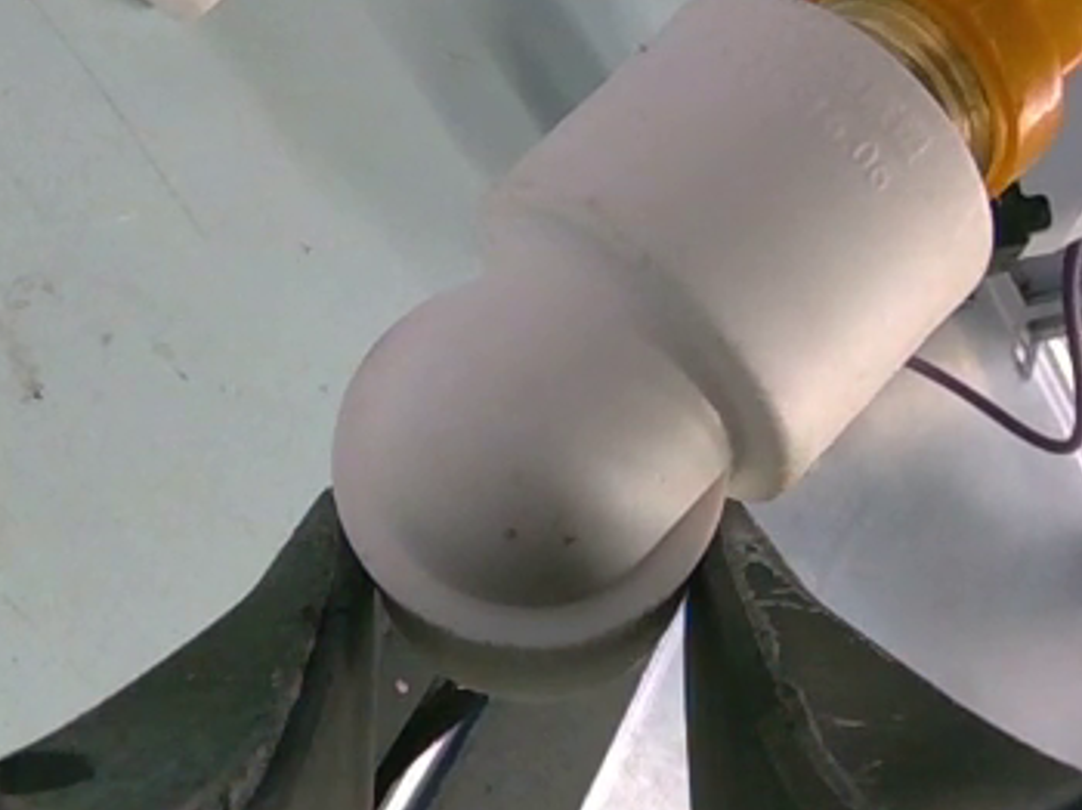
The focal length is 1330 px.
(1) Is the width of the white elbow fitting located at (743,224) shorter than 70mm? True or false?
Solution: True
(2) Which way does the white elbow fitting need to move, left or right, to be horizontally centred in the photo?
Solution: Left
